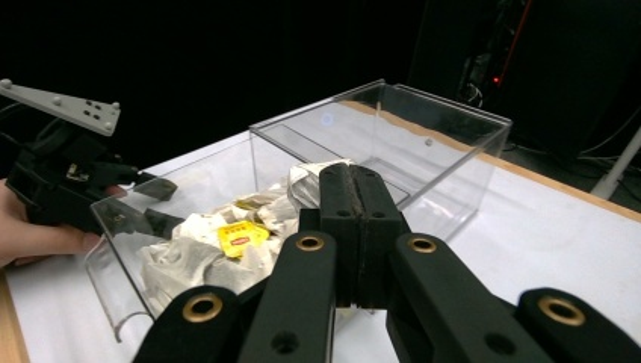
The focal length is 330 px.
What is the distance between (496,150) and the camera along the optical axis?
306 millimetres

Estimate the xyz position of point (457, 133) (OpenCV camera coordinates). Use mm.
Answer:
(141, -49, 336)

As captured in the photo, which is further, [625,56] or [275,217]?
[625,56]

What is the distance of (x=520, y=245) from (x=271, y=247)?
0.251 m

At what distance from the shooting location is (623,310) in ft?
0.886

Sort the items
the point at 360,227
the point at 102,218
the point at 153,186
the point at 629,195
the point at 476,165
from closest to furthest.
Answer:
1. the point at 360,227
2. the point at 102,218
3. the point at 153,186
4. the point at 476,165
5. the point at 629,195

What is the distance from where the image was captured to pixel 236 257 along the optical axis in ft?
0.783

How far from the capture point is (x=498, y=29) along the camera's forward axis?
5.505 feet

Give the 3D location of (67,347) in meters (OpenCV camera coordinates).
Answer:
(-0.187, 0.123, 0.241)

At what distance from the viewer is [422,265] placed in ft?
0.215

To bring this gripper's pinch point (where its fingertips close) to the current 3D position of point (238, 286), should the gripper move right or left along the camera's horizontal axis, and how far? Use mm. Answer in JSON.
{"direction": "left", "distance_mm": 62}

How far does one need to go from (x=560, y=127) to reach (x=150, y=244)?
1760 millimetres

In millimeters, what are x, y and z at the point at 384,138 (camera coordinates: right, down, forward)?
(82, -54, 415)

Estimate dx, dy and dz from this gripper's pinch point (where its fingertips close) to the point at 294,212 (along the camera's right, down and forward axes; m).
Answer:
(-0.029, 0.018, 0.150)

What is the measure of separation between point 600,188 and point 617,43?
0.619 m

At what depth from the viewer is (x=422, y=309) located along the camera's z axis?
0.060m

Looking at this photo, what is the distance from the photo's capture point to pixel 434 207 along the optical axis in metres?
0.253

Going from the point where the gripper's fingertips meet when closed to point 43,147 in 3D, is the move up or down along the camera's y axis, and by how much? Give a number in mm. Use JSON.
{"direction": "up", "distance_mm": 32}

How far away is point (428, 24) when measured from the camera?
1314 mm

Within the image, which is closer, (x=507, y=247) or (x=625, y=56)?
(x=507, y=247)

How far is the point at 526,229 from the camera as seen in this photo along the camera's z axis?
34.7cm

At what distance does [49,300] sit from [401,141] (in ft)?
1.238

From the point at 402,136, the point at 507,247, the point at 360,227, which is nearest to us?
the point at 360,227

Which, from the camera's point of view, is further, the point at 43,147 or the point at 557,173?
the point at 557,173

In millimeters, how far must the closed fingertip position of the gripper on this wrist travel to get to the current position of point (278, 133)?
185

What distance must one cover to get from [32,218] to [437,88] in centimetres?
147.4

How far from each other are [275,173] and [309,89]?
3.607ft
